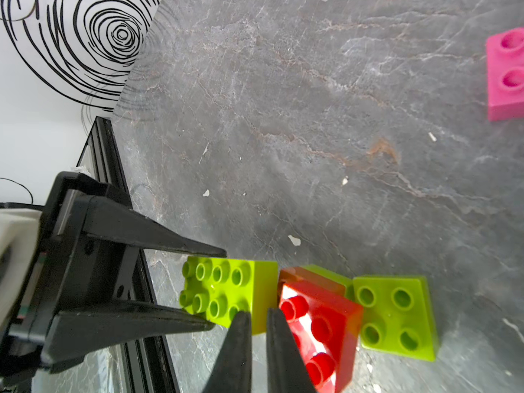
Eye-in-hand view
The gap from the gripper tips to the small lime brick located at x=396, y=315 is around 69 millimeters.
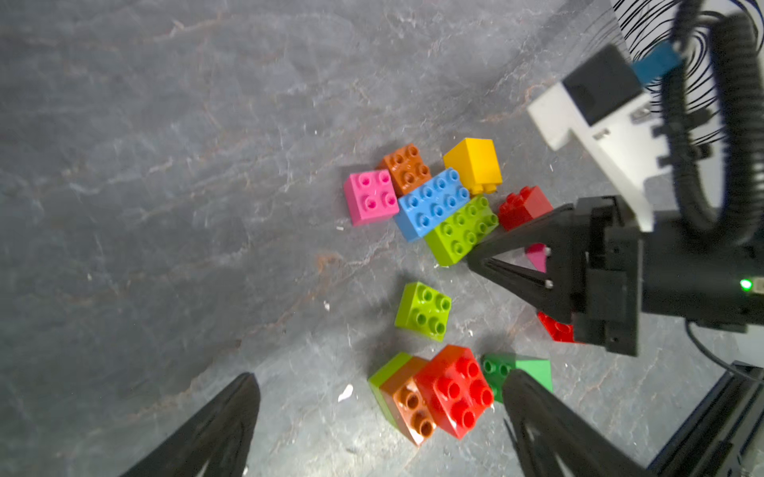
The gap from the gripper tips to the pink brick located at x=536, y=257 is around 233 millimeters.
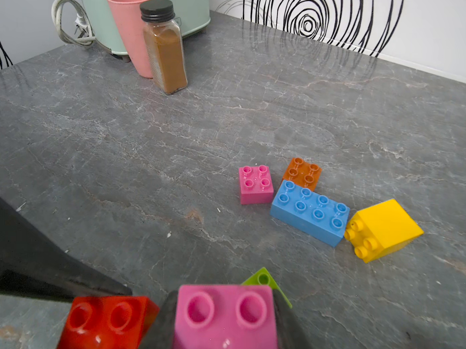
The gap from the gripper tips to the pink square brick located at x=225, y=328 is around 28 millimeters.
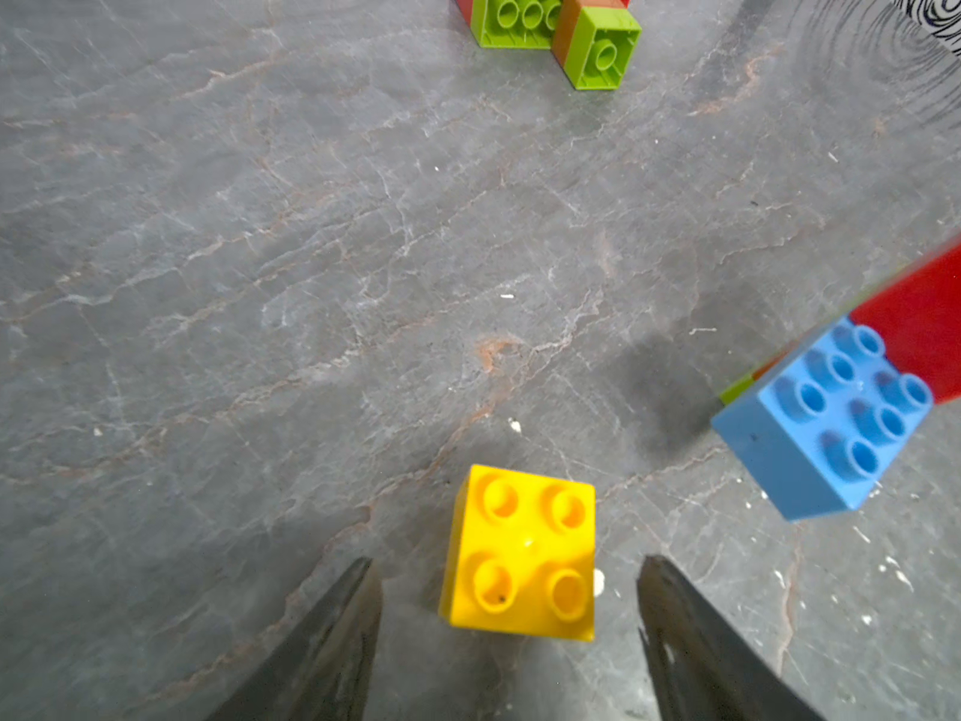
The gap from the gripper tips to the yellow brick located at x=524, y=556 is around 11 millimeters.
